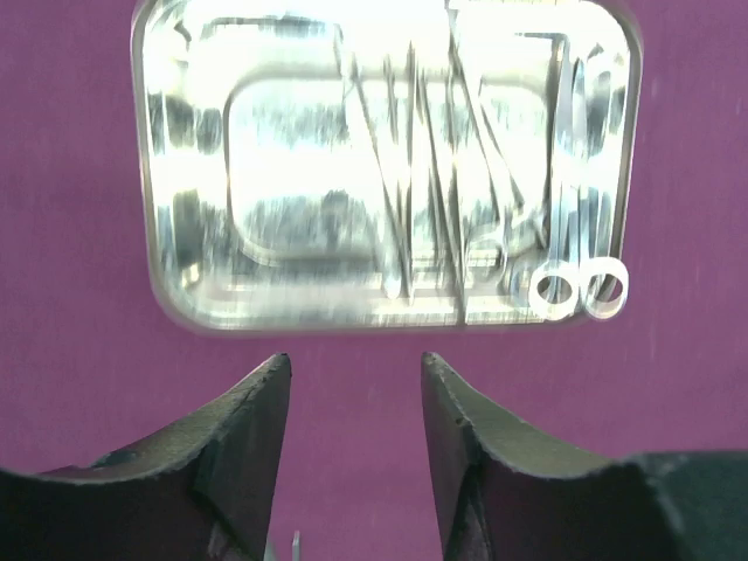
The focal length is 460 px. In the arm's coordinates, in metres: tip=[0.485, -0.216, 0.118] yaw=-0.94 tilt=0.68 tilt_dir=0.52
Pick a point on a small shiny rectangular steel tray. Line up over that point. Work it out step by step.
Small shiny rectangular steel tray: at (291, 165)
Spot straight below the gripper: (347, 300)
Offset right in the image ~ -0.028 m
Offset up in the image ~ 0.070 m
Image right, in the arm's axes = (cos(yaw), sin(yaw)) = (cos(-0.94), sin(-0.94)) = (0.590, -0.808)
Image up, in the arm's axes = (-sin(yaw), cos(yaw)) = (0.808, 0.590)
Move = offset right * image right + offset up * image up = -0.028 * (0.590, -0.808) + 0.070 * (0.808, 0.590) = (0.040, 0.064) m
Goal = tip + move = (0.485, -0.216) + (0.040, 0.064) = (0.525, -0.152) m
Length of the move = sqrt(0.040**2 + 0.064**2) = 0.075 m
Lined up already (within 0.02 m)? 0.075 >= 0.02, so no
